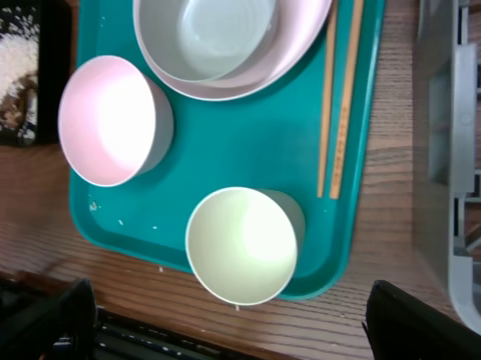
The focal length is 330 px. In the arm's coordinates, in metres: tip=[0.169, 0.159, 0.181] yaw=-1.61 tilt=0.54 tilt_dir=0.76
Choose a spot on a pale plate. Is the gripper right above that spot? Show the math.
Pale plate: at (303, 23)
Going straight down, the gripper lands at: (320, 207)
Error right in the picture ≈ -0.015 m
Error up in the picture ≈ 0.147 m
Picture right, in the arm's axes = (cos(yaw), sin(yaw)) = (cos(-1.61), sin(-1.61)) = (-0.039, -0.999)
Picture up, in the arm's axes = (-sin(yaw), cos(yaw)) = (0.999, -0.039)
Move = error right × picture right + error up × picture up = -0.015 × (-0.039, -0.999) + 0.147 × (0.999, -0.039) = (0.147, 0.009) m
Target = tip + move = (0.169, 0.159) + (0.147, 0.009) = (0.316, 0.168) m
Distance to move = √(0.147² + 0.009²) = 0.147 m
Lined up (within 0.02 m)? 0.147 ≥ 0.02, so no
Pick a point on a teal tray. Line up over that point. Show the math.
Teal tray: at (247, 139)
Going straight down, the gripper lands at: (320, 207)
Error right in the picture ≈ -0.065 m
Error up in the picture ≈ 0.056 m
Picture right, in the arm's axes = (cos(yaw), sin(yaw)) = (cos(-1.61), sin(-1.61)) = (-0.039, -0.999)
Picture up, in the arm's axes = (-sin(yaw), cos(yaw)) = (0.999, -0.039)
Move = error right × picture right + error up × picture up = -0.065 × (-0.039, -0.999) + 0.056 × (0.999, -0.039) = (0.058, 0.063) m
Target = tip + move = (0.169, 0.159) + (0.058, 0.063) = (0.227, 0.222) m
Distance to move = √(0.058² + 0.063²) = 0.086 m
Lined up before moving (within 0.02 m)? 0.086 ≥ 0.02, so no
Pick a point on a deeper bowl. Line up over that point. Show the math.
Deeper bowl: at (115, 111)
Going straight down, the gripper lands at: (320, 207)
Error right in the picture ≈ -0.210 m
Error up in the picture ≈ 0.088 m
Picture right, in the arm's axes = (cos(yaw), sin(yaw)) = (cos(-1.61), sin(-1.61)) = (-0.039, -0.999)
Picture up, in the arm's axes = (-sin(yaw), cos(yaw)) = (0.999, -0.039)
Move = error right × picture right + error up × picture up = -0.210 × (-0.039, -0.999) + 0.088 × (0.999, -0.039) = (0.096, 0.206) m
Target = tip + move = (0.169, 0.159) + (0.096, 0.206) = (0.265, 0.365) m
Distance to move = √(0.096² + 0.206²) = 0.227 m
Lined up before moving (within 0.02 m)? 0.227 ≥ 0.02, so no
